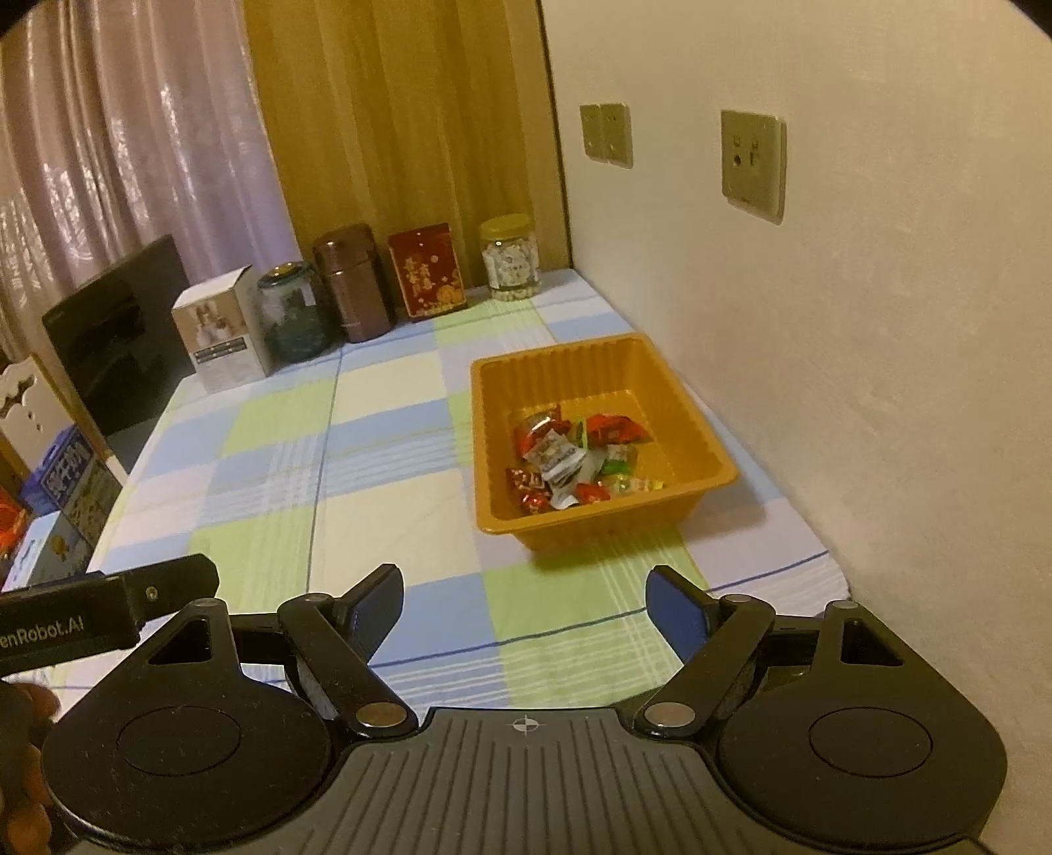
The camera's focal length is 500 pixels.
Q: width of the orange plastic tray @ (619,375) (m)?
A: About 0.216 m.
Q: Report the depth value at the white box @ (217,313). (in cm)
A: It's roughly 69.0 cm from the lens.
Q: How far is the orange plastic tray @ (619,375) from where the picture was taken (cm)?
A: It's roughly 58.5 cm from the lens.
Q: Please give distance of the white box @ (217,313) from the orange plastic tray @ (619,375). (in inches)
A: Roughly 25.8 in.
